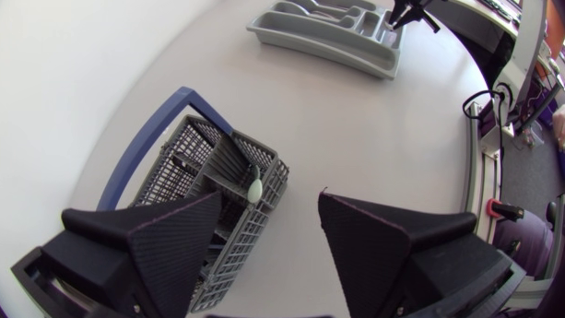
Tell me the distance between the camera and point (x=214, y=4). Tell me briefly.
From the lens, point (x=214, y=4) is about 65.6 cm away.
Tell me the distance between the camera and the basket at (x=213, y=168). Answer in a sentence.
Looking through the camera, the basket at (x=213, y=168) is about 24.8 cm away.
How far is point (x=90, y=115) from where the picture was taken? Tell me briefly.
Along the camera's viewing axis, point (x=90, y=115) is 41.1 cm out.
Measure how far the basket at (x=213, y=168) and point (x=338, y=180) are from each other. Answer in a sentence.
Taking depth into account, the basket at (x=213, y=168) and point (x=338, y=180) are 19.0 cm apart.
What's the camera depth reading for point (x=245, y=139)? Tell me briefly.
The image puts point (x=245, y=139) at a depth of 24.1 cm.
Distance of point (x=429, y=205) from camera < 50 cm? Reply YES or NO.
YES
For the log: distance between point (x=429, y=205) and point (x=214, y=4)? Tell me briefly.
The estimated distance from point (x=214, y=4) to point (x=429, y=205) is 96.4 cm.
